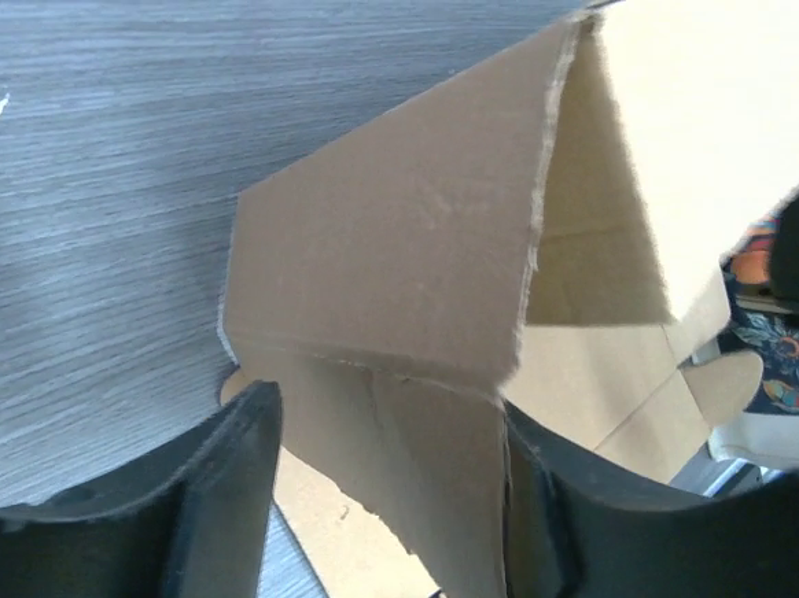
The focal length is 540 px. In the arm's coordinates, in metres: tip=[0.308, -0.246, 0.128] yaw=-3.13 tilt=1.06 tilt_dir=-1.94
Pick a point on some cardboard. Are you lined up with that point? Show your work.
Cardboard: at (398, 259)
Going straight down, the gripper lands at: (237, 386)
Error right in the image ≈ -0.012 m (measured in the arm's xy plane; from this camera angle, the point appears right of the landing spot)
Error up in the image ≈ 0.033 m
Image right, in the arm's axes = (cos(yaw), sin(yaw)) = (cos(-3.13), sin(-3.13)) = (-1.000, -0.012)
Image up, in the arm's axes = (-sin(yaw), cos(yaw)) = (0.012, -1.000)
Move = error right × image right + error up × image up = -0.012 × (-1.000, -0.012) + 0.033 × (0.012, -1.000) = (0.012, -0.033) m
Goal = tip + move = (0.308, -0.246) + (0.012, -0.033) = (0.320, -0.279) m
Length of the move = √(0.012² + (-0.033)²) = 0.035 m
Lined up (within 0.02 m)? 0.035 ≥ 0.02, so no
